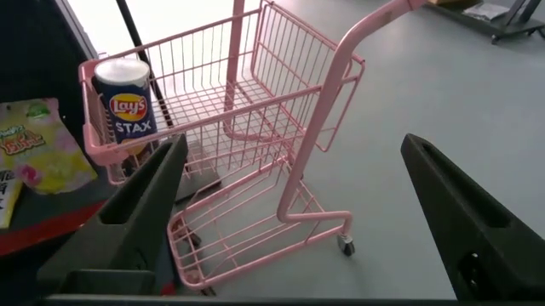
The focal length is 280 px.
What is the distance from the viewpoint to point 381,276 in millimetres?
989

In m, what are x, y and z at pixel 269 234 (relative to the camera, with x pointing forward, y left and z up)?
(1.072, 0.002, -0.300)

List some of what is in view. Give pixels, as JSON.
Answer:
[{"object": "cart", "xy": [341, 76]}]

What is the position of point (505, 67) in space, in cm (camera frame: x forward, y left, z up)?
(199.5, -167.9, 63.3)

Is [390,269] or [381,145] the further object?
[381,145]

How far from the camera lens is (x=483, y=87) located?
182.7 cm

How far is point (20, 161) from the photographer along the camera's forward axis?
1.860 feet

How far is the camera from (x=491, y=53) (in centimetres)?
213.3

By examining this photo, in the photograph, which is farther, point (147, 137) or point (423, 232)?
point (423, 232)

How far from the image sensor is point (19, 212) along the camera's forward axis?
597 mm

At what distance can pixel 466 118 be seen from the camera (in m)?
1.612

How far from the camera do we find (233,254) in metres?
0.993

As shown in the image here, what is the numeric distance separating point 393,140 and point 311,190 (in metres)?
0.559

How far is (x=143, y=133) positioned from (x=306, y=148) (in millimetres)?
295

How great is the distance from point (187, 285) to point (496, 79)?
7.401 ft

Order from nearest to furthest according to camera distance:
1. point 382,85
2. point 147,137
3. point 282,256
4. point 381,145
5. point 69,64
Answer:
point 147,137 < point 69,64 < point 282,256 < point 381,145 < point 382,85

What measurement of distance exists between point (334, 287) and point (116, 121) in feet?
2.833

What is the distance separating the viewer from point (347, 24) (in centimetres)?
268.4
